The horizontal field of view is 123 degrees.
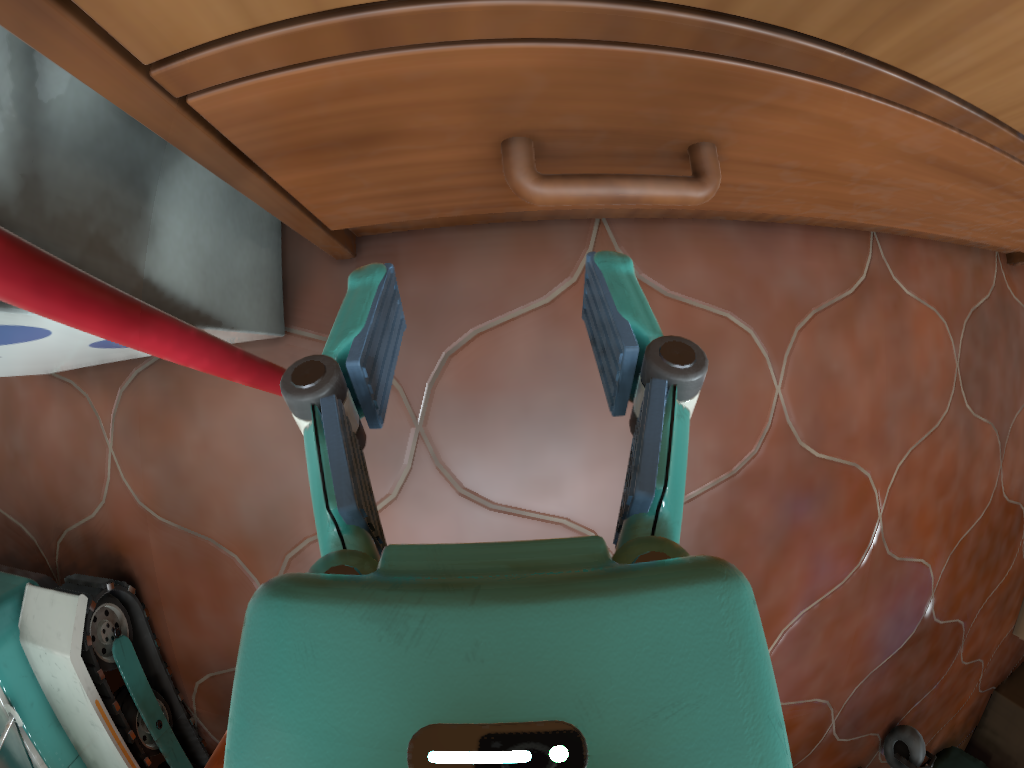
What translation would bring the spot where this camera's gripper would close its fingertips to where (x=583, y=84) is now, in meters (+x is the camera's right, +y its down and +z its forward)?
(0.033, -0.096, 0.024)

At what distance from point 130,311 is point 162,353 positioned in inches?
1.46

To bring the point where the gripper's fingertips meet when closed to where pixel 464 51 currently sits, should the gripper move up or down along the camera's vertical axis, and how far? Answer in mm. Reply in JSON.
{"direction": "up", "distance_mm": 90}

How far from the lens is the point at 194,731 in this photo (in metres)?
0.41

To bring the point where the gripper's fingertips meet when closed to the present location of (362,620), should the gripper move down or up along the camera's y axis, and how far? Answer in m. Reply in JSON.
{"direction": "down", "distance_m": 0.049}

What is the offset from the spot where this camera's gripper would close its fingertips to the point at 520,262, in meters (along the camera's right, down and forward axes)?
(0.013, -0.090, 0.289)

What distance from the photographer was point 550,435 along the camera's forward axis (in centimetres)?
43.5

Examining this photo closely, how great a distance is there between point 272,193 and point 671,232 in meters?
0.36

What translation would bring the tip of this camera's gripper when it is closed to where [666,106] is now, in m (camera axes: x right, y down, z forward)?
(0.073, -0.100, 0.041)

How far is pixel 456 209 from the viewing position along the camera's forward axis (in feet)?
1.02

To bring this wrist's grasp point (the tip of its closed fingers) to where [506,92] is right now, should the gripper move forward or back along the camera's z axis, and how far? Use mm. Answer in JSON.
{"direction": "forward", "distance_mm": 28}

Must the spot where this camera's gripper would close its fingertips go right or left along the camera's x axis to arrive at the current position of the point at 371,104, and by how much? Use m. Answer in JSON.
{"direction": "left", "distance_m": 0.049}

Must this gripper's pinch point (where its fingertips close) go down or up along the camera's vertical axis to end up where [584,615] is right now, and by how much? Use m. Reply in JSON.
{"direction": "down", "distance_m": 0.048}

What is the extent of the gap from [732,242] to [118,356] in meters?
0.62

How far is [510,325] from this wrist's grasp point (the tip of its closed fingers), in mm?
293

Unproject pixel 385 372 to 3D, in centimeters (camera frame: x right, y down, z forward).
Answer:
(-3.4, -0.3, 12.3)

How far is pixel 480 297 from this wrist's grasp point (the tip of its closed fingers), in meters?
0.29

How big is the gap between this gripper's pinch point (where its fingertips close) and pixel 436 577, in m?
0.09

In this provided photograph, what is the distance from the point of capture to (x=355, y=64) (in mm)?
129

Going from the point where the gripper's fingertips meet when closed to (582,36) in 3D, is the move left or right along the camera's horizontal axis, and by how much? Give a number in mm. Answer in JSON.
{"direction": "right", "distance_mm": 29}
